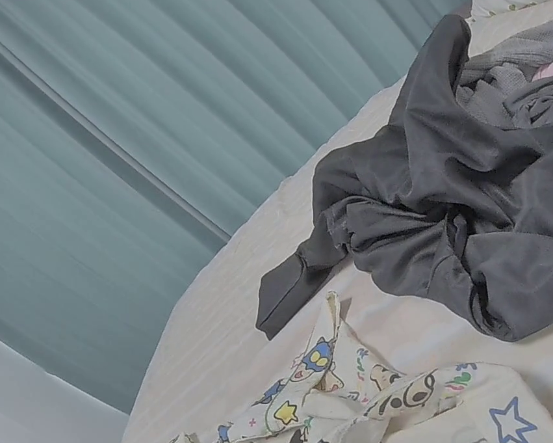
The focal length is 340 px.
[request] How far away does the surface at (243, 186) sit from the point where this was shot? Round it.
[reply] Depth: 159 cm.
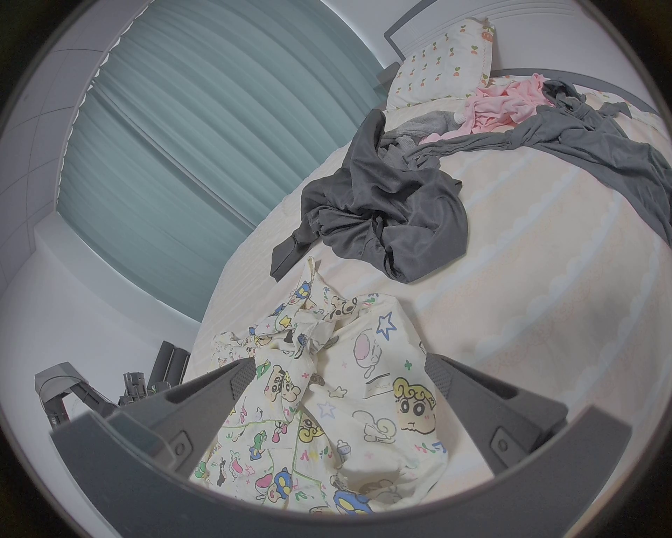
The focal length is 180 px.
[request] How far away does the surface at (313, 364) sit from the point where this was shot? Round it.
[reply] Depth: 19 cm.
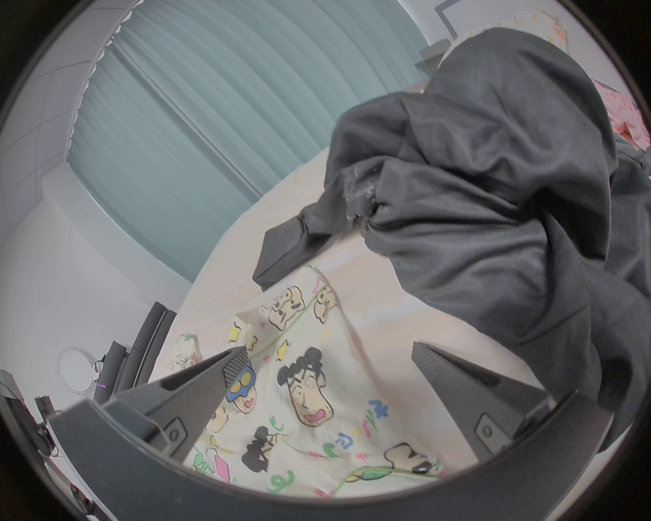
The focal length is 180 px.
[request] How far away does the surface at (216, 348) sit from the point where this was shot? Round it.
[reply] Depth: 25 cm.
